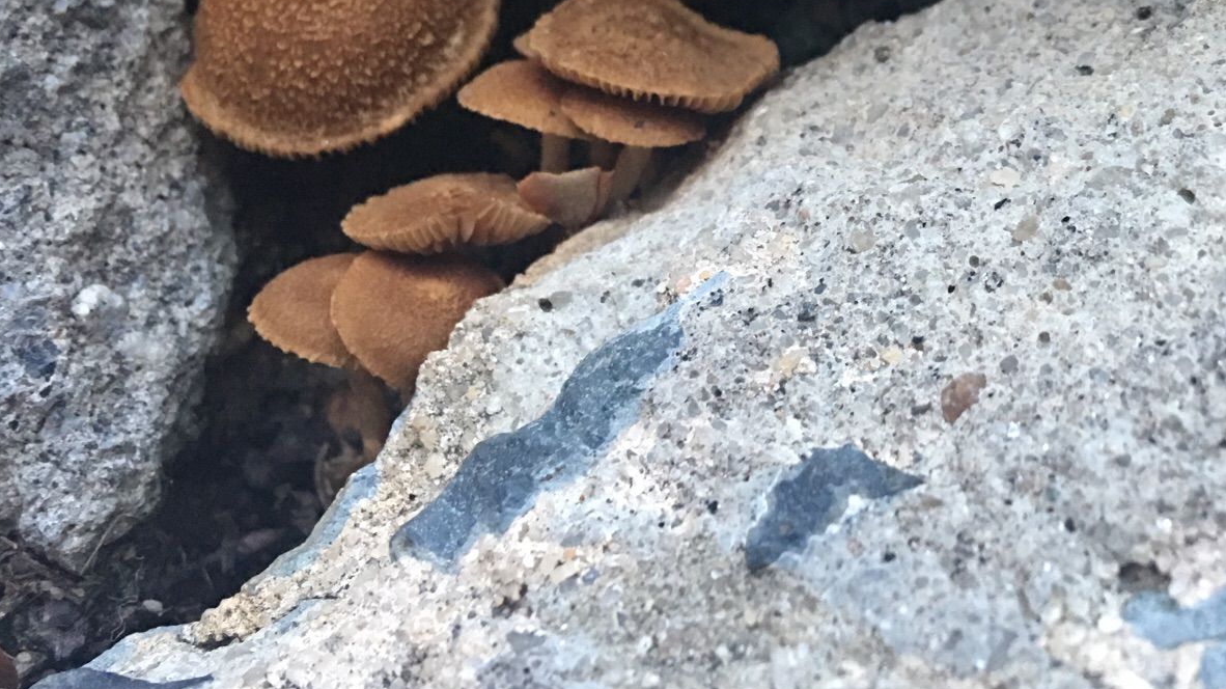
Given the scaly mushroom cap located at column 341, row 20 and the spot at column 495, row 485, return the one farther from the camera. Tell me briefly. It would be the scaly mushroom cap located at column 341, row 20.
Given the spot at column 76, row 627 and the spot at column 1140, row 385, return the one farther from the camera. Tell me briefly. It would be the spot at column 76, row 627.
What's the z-distance of the blue-gray stone chip located at column 545, row 439 from the camera in inches? Tell me briefly. That's 4.1 in.
Not the pixel distance, the real one: how far is the scaly mushroom cap located at column 341, row 20 from the blue-gray stone chip located at column 545, row 439 in inches? Tell me briefly. Best guess: 1.7 in.
how far between the spot at column 1189, row 439 and the spot at column 76, row 627
[inches] Tell me briefly. That's roughly 3.1 in.
How far is the spot at column 1140, row 385 from the spot at column 495, row 485 in inches? Tell me briefly. It comes to 1.5 in.
Tell me how far into the scene the spot at column 1189, row 439 sits, measured from the camera. [inches] Tell me briefly. It's about 3.7 in away.
